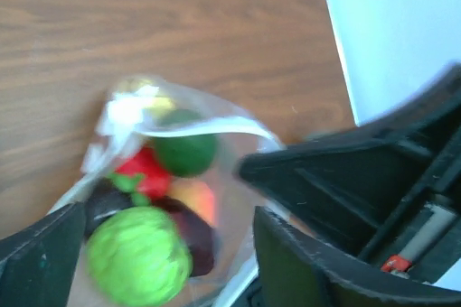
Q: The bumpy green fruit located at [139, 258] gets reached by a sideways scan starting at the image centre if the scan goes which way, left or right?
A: left
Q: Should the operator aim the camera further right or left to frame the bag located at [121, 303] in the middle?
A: left
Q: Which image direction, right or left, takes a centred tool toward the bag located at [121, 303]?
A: left
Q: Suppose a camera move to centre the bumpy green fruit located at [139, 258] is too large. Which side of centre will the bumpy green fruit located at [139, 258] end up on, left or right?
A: right
